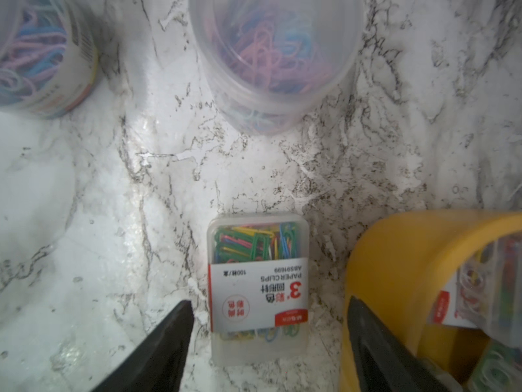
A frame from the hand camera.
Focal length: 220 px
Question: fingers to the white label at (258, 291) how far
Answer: 1.5cm

